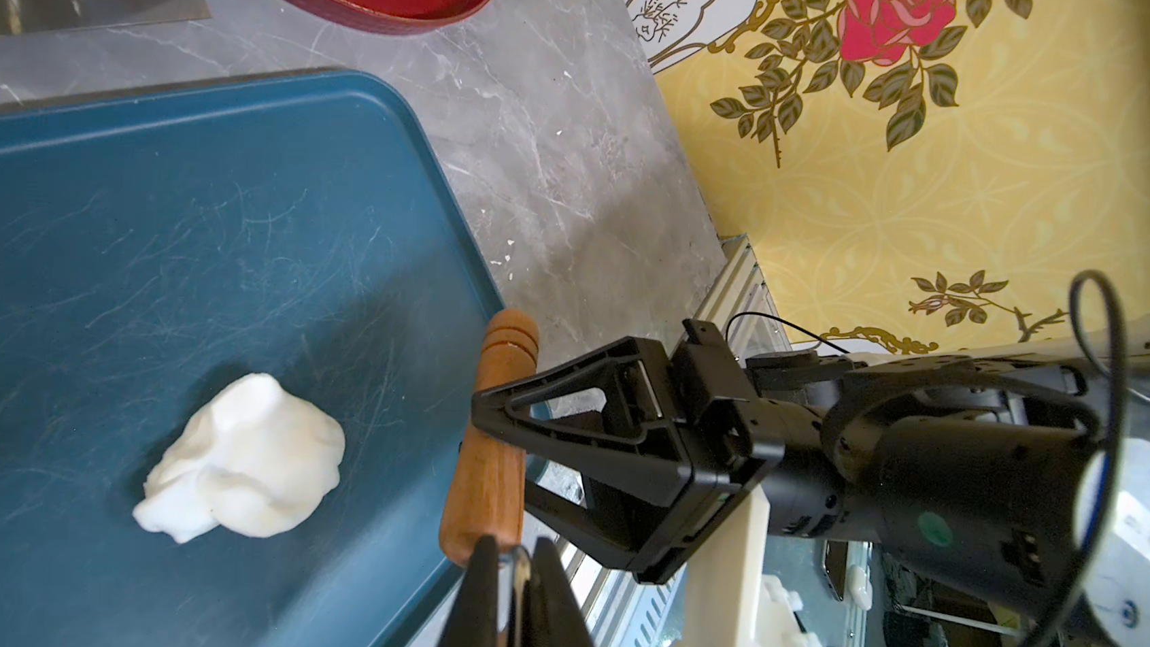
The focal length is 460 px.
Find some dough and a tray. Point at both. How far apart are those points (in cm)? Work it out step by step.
Dough: at (244, 456), depth ~ 19.2 cm
Tray: at (64, 226), depth ~ 18.3 cm
Difference in the image plane ~ 11.2 cm
Depth difference = 19.2 - 18.3 = 0.9 cm
Total distance = sqrt(difference in the image plane**2 + depth difference**2) = sqrt(11.2**2 + 0.9**2) = 11.2 cm
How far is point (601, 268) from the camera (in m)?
0.424
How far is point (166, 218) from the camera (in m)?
0.205
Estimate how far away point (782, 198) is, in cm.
62.5
